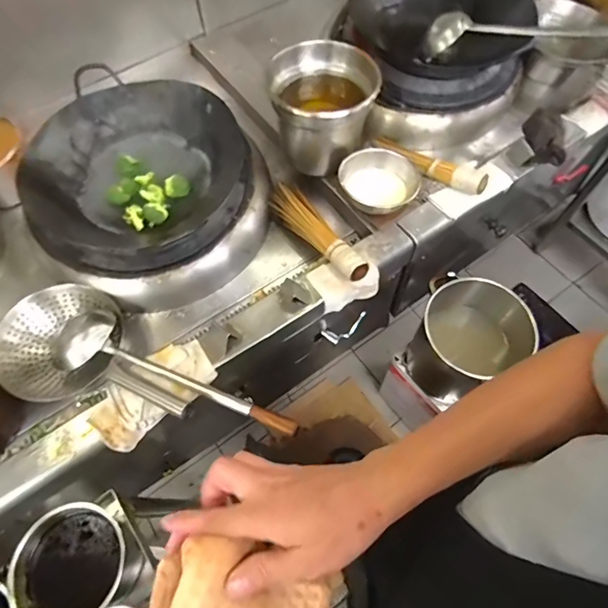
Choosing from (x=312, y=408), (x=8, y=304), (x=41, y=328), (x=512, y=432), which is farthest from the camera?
(x=312, y=408)

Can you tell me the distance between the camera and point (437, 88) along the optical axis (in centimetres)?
100.7

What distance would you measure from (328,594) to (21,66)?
1.294m

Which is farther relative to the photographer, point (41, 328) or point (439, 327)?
point (439, 327)

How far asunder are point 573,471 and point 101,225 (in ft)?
2.827

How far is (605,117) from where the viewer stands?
1.037 metres

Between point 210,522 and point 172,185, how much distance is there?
2.330ft

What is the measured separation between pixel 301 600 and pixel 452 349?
91.8cm

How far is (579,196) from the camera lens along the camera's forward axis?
160.5cm

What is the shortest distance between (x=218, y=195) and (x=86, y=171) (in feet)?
0.946

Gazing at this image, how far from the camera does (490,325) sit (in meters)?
1.091

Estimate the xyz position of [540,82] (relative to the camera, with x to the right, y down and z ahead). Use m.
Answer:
(0.649, -0.607, 1.175)

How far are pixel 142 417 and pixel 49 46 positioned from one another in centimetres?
96.6

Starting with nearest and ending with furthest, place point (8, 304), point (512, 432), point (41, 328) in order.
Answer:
1. point (512, 432)
2. point (41, 328)
3. point (8, 304)

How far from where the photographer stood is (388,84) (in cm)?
101.3

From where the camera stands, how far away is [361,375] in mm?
1541

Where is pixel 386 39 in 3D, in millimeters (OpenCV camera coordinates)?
(199, -639, 1033)

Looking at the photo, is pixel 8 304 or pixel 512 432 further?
pixel 8 304

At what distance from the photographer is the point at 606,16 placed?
1198 millimetres

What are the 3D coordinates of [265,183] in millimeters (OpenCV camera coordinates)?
(-87, -270, 963)

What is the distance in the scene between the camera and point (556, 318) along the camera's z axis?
1.613 meters

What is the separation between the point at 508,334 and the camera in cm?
104.0

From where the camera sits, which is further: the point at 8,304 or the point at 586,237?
the point at 586,237
